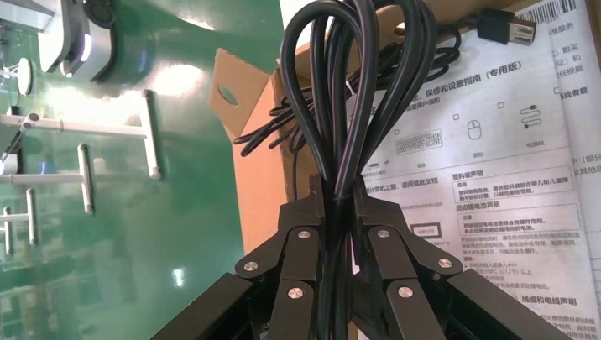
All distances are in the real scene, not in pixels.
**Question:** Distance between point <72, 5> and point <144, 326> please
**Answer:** The distance is about 1.81 m.

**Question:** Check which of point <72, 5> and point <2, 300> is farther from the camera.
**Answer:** I'd go with point <2, 300>.

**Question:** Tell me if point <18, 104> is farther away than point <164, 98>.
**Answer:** Yes

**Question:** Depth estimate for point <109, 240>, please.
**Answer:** Maybe 2.11 m.

